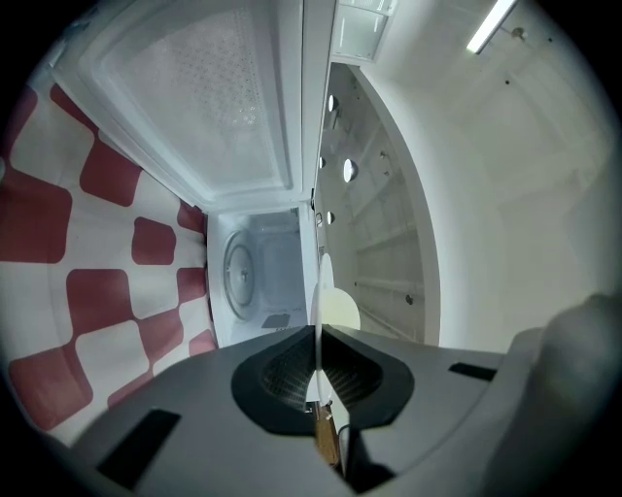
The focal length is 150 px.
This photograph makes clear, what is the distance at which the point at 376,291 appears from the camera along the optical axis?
4.625 m

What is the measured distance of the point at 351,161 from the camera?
2843mm

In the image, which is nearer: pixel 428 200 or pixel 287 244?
pixel 287 244

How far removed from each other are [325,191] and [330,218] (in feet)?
4.476

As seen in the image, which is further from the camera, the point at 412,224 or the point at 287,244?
the point at 412,224

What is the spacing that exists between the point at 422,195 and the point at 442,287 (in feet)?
2.894

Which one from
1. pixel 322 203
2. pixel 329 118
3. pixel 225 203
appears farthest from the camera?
pixel 322 203

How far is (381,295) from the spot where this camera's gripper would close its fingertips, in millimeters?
4953

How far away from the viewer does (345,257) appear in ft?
19.862

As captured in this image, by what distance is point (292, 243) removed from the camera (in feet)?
1.764

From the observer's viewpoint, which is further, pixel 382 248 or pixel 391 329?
pixel 382 248

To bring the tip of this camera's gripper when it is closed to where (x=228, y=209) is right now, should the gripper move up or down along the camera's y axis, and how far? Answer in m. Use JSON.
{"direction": "up", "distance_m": 0.145}

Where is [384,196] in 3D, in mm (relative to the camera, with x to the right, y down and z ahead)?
(2039, -1600, 3816)

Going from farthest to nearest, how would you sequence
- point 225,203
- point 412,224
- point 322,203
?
point 322,203 > point 412,224 > point 225,203

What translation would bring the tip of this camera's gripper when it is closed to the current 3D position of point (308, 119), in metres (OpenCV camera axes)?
(-0.013, -0.193, 0.013)

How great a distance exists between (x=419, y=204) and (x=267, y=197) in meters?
1.525

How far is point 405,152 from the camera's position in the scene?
1241 mm

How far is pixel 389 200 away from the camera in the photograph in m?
3.639

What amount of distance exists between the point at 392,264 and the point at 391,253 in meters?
0.304

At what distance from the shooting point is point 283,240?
0.537 metres

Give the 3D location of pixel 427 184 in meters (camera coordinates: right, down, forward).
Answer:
(1.127, -0.669, 1.163)

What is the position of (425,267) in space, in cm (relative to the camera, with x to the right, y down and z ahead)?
(108.8, 14.8, 122.1)

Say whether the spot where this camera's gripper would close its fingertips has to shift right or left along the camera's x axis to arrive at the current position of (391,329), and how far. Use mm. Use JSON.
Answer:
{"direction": "right", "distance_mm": 2209}

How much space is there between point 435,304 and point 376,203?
3.882m

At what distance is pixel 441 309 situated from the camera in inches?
40.35

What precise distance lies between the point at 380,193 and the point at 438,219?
3283 mm

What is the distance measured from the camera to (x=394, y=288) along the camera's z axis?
3.685 metres
